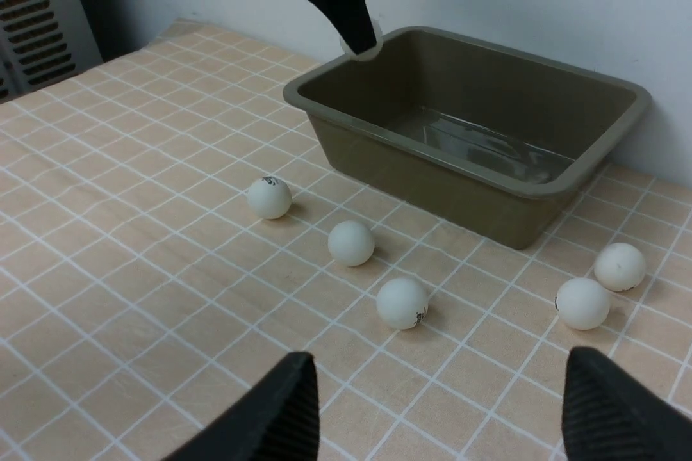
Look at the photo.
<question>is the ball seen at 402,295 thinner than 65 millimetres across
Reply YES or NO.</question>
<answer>YES</answer>
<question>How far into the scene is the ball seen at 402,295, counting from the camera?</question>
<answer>That's 432 millimetres.</answer>
